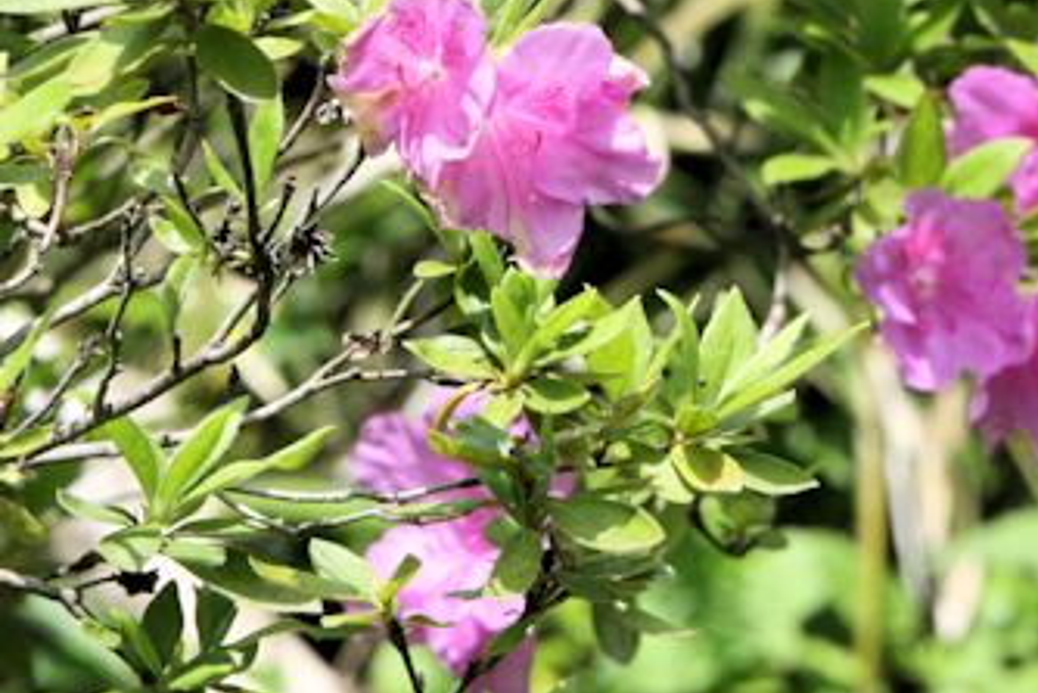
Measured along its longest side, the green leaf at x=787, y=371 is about 0.037 m.
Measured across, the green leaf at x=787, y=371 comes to 0.010 m.
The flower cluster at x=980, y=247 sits 0.948 m from the camera.
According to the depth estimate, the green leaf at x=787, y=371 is 0.828 m from the camera.
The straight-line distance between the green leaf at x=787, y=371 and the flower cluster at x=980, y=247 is 0.132 m.
